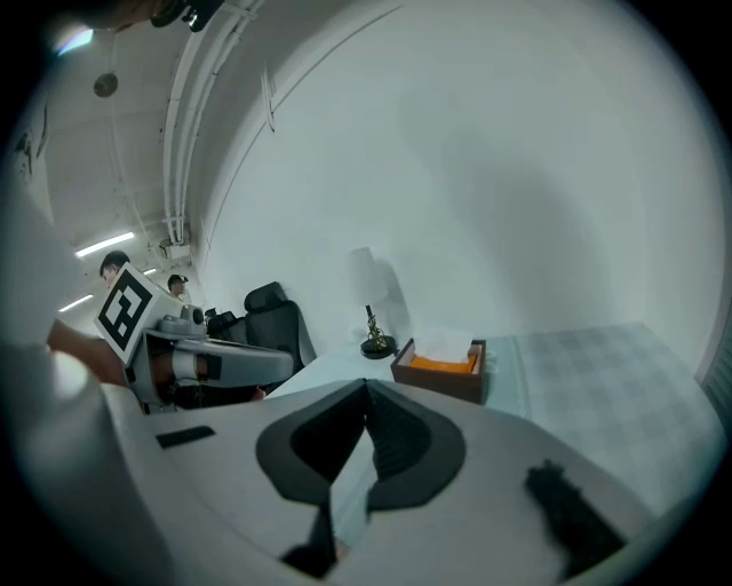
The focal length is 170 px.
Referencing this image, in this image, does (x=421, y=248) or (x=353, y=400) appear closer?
(x=353, y=400)

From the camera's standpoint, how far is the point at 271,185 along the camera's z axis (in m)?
0.857

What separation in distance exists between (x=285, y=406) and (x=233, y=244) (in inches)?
76.04

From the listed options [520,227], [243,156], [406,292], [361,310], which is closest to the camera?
[520,227]

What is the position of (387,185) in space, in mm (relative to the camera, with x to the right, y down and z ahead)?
(69, -361, 530)

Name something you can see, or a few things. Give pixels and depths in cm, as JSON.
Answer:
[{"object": "box", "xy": [438, 377], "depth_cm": 32.0}]

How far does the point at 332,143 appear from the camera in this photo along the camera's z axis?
57.3 cm

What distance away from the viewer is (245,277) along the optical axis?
4.780ft

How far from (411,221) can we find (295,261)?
67.2 centimetres

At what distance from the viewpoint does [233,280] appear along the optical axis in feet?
5.632

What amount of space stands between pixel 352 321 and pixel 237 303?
75.22 inches

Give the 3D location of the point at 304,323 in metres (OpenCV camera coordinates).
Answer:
(-0.401, 0.199, 1.072)

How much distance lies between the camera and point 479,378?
0.881 feet

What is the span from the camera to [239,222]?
1228 millimetres

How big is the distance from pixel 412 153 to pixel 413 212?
191 mm

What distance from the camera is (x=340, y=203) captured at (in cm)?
64.9

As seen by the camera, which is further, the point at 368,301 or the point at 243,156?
the point at 243,156

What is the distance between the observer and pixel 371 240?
2.068 feet
